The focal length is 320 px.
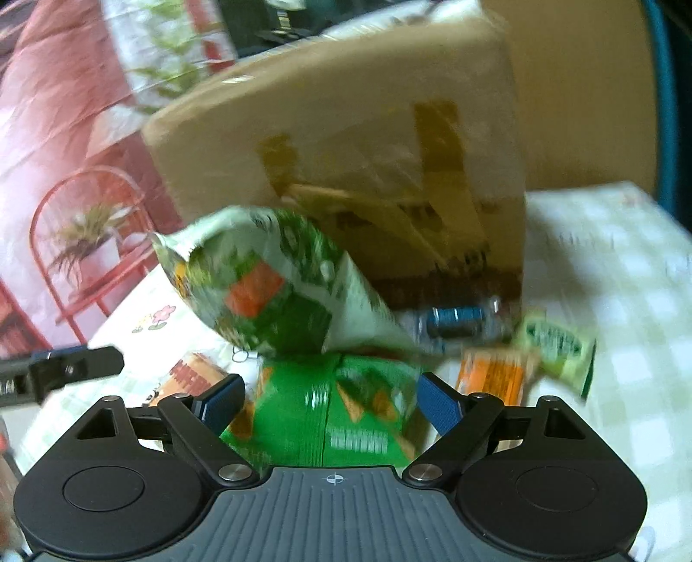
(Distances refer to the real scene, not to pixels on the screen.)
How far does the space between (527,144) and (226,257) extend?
0.613 meters

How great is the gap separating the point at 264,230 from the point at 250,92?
4.66 inches

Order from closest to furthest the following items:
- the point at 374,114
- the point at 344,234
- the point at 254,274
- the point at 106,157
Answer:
the point at 254,274, the point at 374,114, the point at 344,234, the point at 106,157

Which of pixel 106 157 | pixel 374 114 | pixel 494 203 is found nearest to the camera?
pixel 374 114

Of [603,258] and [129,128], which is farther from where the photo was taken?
[129,128]

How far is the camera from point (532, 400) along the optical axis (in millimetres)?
182

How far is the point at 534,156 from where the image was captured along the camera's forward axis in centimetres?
49.3

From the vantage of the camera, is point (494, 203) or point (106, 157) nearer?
point (494, 203)

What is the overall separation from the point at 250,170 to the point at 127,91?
911 millimetres

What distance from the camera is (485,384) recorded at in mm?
194

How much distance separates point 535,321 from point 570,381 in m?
0.062

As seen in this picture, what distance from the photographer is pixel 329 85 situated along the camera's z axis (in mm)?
178

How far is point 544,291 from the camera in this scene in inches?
10.08

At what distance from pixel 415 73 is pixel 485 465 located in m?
0.207

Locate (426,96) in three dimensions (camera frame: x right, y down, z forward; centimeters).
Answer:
(6.1, -13.0, 17.1)

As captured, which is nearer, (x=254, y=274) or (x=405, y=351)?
(x=254, y=274)

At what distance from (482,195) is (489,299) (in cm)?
9.6

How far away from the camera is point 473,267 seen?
25.0cm

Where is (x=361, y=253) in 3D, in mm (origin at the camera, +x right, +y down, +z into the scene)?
(24, -38, 264)

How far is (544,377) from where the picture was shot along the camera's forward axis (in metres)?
0.191

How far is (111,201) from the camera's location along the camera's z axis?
0.786 meters

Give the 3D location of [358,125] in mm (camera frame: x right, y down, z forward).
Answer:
(18, -118, 195)

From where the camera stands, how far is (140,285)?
1.777 feet
